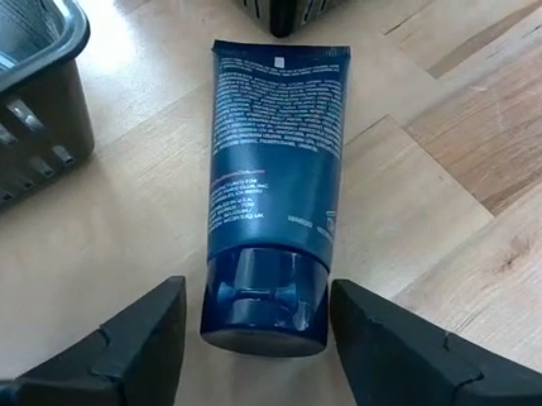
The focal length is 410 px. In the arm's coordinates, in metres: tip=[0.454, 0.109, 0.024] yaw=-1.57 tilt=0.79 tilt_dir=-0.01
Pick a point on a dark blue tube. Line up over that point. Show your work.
Dark blue tube: pixel (271, 190)
Where the gripper would land: (258, 303)
Error right in the picture ≈ 0.001 m
Error up in the picture ≈ 0.020 m
Picture right, in the arm's axes = (cos(yaw), sin(yaw)) = (cos(-1.57), sin(-1.57)) = (0.001, -1.000)
Picture up, in the arm's axes = (-sin(yaw), cos(yaw)) = (1.000, 0.001)
Move = error right · picture right + error up · picture up = 0.001 · (0.001, -1.000) + 0.020 · (1.000, 0.001) = (0.020, -0.001) m
New position = tip + move = (0.454, 0.109) + (0.020, -0.001) = (0.474, 0.108) m
Distance to move = √(0.020² + (-0.001)²) = 0.02002 m
Lined up already (within 0.02 m)? 0.02002 ≥ 0.02, so no
